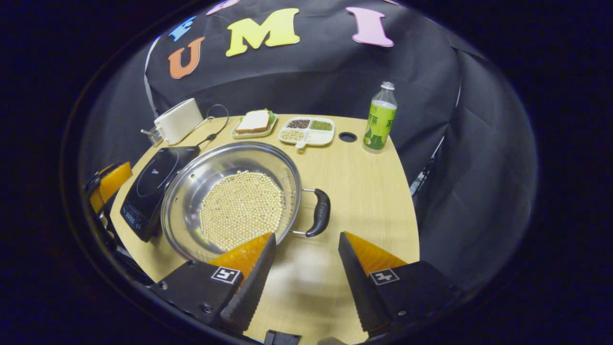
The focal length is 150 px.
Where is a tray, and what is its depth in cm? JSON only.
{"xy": [318, 137], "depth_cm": 42.9}
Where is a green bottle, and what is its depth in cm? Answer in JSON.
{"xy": [381, 114], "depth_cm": 29.3}
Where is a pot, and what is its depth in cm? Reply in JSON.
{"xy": [252, 156], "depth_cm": 31.0}
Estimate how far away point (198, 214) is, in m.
0.250
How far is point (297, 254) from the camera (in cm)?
22.1
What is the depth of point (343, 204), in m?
0.285
